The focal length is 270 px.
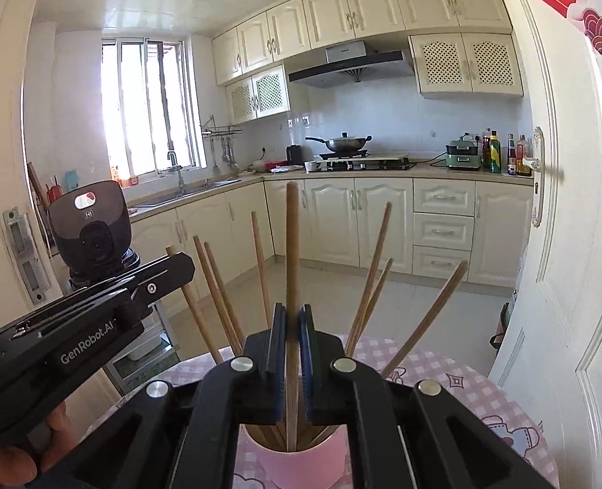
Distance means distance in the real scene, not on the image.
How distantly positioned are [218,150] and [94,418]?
2.48 meters

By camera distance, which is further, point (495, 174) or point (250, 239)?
point (250, 239)

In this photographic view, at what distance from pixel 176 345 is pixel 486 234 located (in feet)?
5.64

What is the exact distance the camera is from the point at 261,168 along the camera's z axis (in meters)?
2.60

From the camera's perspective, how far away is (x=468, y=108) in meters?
1.53

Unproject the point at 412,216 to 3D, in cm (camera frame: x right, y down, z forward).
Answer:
(70.2, -17.3, 162.1)

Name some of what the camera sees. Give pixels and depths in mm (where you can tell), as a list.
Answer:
- white door [578, 243]
- pink cup [302, 464]: 145 mm
- round table [459, 380]: 273 mm

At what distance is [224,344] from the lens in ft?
4.66

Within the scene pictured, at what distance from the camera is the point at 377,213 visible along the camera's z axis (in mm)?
1751

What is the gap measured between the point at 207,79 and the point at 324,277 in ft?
6.98

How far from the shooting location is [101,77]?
1344 millimetres

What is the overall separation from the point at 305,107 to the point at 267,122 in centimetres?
50.0

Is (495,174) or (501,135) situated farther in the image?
(501,135)

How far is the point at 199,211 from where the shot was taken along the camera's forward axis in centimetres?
168.5

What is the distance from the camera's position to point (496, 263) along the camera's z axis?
1.38 m

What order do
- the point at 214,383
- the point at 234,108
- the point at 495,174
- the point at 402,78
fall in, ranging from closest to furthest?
the point at 214,383
the point at 495,174
the point at 402,78
the point at 234,108

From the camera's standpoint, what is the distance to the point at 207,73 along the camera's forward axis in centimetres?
215.5

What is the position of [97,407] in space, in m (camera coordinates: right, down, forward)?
(-0.349, 0.285, 0.310)
